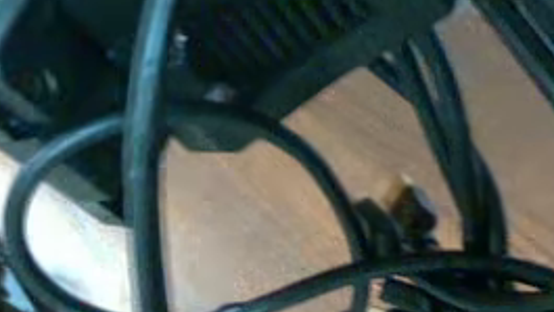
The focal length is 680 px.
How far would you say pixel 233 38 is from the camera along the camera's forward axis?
0.161 metres

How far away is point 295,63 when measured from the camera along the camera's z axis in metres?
0.162

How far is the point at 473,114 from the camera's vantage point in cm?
62.2

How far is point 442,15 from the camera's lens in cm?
14.1

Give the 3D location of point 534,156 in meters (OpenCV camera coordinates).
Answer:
(0.218, 0.001, 0.583)

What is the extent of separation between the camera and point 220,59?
0.547 ft

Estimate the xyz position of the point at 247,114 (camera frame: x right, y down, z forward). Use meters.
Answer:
(-0.007, -0.010, 0.176)

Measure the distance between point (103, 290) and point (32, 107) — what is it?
0.495 meters

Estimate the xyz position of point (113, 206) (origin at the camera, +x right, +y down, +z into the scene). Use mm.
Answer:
(-44, 14, 183)

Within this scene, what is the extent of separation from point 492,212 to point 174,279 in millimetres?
470

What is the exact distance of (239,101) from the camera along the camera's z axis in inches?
6.91

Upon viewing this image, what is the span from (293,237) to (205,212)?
9.3cm

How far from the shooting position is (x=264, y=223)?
24.13 inches

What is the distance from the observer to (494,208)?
6.61 inches

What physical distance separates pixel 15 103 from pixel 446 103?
0.098 m

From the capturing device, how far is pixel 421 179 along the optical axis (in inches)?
23.52
